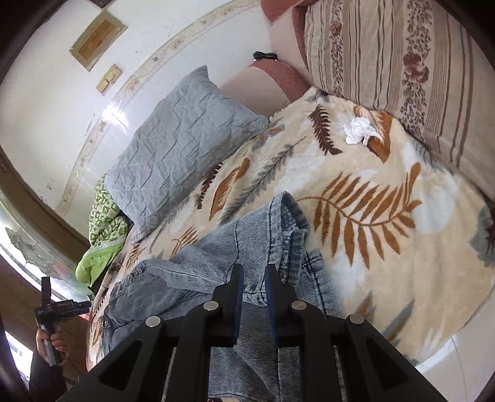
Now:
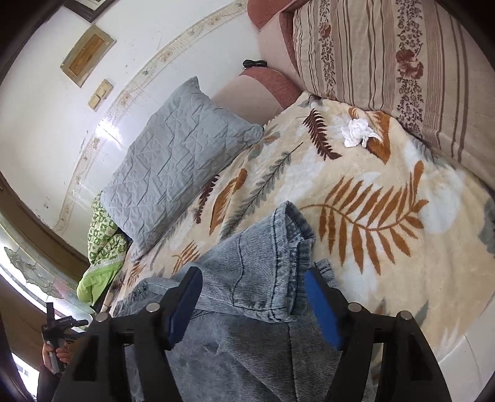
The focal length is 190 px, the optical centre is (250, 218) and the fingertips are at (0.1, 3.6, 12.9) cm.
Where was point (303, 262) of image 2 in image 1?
[295, 250]
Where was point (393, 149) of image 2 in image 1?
[393, 149]
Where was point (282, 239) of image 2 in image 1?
[277, 227]
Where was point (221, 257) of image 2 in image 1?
[218, 241]
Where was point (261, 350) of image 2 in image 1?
[248, 332]
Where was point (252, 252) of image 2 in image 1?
[247, 238]
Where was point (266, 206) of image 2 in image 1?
[265, 196]
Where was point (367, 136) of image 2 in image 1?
[368, 135]
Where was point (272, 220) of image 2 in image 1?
[268, 208]
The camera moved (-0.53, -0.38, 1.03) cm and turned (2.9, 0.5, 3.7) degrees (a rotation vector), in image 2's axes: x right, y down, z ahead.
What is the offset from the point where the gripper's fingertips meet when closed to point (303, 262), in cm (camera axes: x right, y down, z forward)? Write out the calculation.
Same point in image 1: (295, 250)
Lens distortion: small
With the camera's turn undone = (295, 250) rotated by (-2.9, -0.5, -3.7) degrees = (296, 257)
Parallax in x = 296 - 303 = -7 px, too small to triangulate
Estimated depth ≈ 19.2 cm
Right of the camera ≈ 5.5 cm
Down from the camera ≈ 4.6 cm
Offset = (right, down, depth) - fingertips = (5.5, 4.6, 19.2) - (0.1, 3.6, 12.9) = (5.4, 1.0, 6.3) cm
Would the fingertips close on that exact spot? no
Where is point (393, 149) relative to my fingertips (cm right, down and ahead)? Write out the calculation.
Same point in image 1: (393, 149)
Lens distortion: too large to triangulate
Estimated depth ≈ 19.6 cm
Right of the camera ≈ 19.8 cm
Down from the camera ≈ -9.5 cm
Offset = (right, down, depth) - fingertips = (19.8, -9.5, 19.6) - (0.1, 3.6, 12.9) = (19.7, -13.1, 6.7) cm
Would the fingertips close on that exact spot? no
